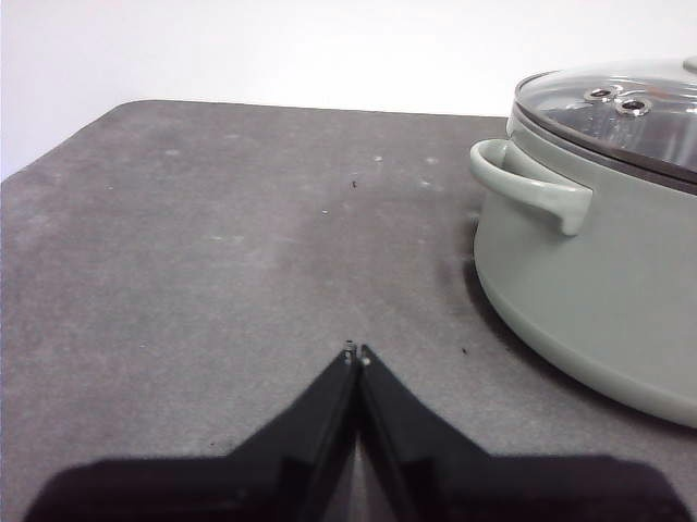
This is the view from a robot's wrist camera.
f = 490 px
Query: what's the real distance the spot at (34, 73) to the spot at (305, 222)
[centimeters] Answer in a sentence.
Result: The segment joining the spot at (34, 73) and the spot at (305, 222) has a length of 56.8 cm.
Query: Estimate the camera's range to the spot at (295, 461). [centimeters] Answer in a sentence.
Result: The scene depth at the spot at (295, 461) is 6.4 cm.
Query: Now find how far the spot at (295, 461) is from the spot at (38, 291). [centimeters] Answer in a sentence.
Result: Going straight from the spot at (38, 291) to the spot at (295, 461) covers 34.7 cm.
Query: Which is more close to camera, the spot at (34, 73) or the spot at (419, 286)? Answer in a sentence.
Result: Of the two, the spot at (34, 73) and the spot at (419, 286), the one nearest the camera is the spot at (419, 286).
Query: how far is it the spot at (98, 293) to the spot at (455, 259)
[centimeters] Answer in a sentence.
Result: The distance from the spot at (98, 293) to the spot at (455, 259) is 26.7 cm.
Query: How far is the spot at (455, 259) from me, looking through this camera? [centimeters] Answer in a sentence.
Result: The spot at (455, 259) has a depth from the camera of 40.3 cm.
